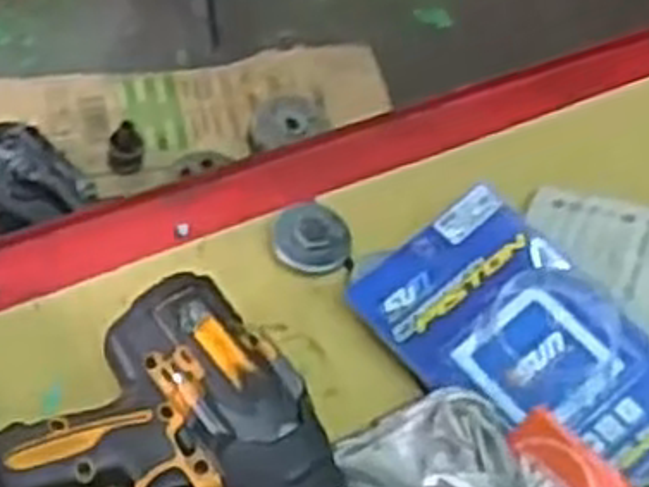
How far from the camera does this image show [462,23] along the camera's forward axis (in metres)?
1.950

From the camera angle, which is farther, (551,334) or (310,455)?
(551,334)

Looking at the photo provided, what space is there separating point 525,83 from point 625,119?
86 millimetres

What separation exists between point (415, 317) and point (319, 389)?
0.079 meters

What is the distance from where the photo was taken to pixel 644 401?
29.85 inches

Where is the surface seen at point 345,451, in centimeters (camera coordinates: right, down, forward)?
(1.1, 12.1, 70.2)

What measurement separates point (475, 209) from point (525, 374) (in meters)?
0.116

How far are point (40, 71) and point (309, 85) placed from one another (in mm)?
406

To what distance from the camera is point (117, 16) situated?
1.847m

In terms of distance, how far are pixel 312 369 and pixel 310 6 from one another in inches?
49.39

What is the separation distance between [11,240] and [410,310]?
0.277 meters

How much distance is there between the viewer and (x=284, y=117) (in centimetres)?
172.0

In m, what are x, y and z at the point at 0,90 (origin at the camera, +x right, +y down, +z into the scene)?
(-0.465, -0.221, 1.672)

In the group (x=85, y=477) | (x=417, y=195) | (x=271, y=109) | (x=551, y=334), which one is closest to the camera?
(x=85, y=477)

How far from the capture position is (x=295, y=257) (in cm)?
80.0

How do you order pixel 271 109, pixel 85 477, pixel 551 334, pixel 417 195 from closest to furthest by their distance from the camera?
pixel 85 477 < pixel 551 334 < pixel 417 195 < pixel 271 109

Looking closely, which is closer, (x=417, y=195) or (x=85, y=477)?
(x=85, y=477)

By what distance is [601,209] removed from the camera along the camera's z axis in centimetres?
84.0

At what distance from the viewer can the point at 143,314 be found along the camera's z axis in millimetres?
690

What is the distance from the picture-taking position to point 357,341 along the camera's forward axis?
782 mm

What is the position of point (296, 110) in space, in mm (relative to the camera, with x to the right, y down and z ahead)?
(-41, -193, 1742)

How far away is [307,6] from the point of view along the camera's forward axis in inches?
76.30

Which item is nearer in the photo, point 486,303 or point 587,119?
point 486,303
